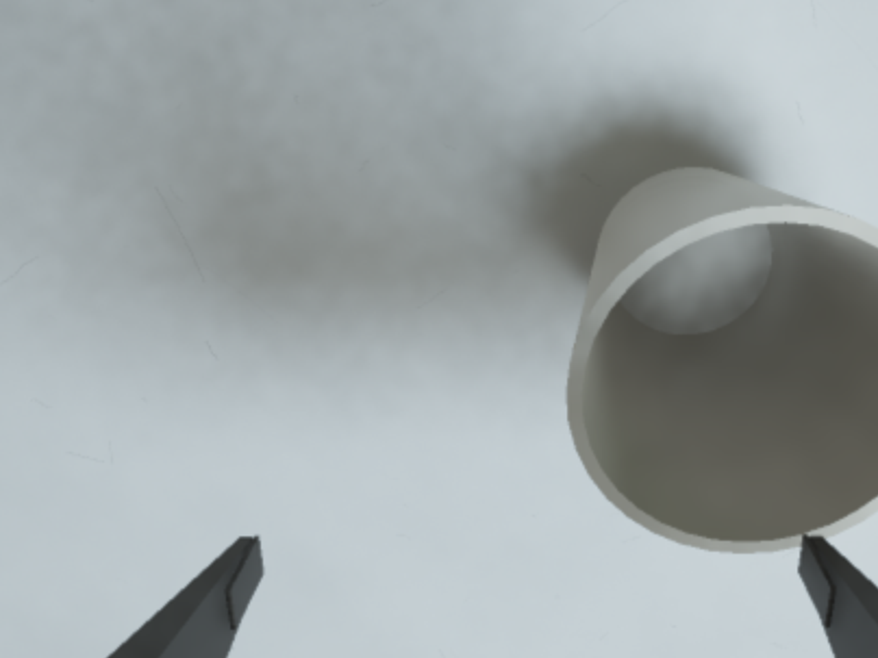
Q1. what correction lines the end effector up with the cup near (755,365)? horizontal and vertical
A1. Translate 6.0 centimeters to the right and 1.2 centimeters up.

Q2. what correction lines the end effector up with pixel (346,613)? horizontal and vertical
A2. Translate 6.6 centimeters to the left and 9.8 centimeters down.

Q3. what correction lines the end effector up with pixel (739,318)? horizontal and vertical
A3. Translate 6.1 centimeters to the right and 1.7 centimeters up.

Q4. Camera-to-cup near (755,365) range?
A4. Roughly 20.3 centimeters.

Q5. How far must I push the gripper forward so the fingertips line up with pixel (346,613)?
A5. 9.2 centimeters from the fingertips.

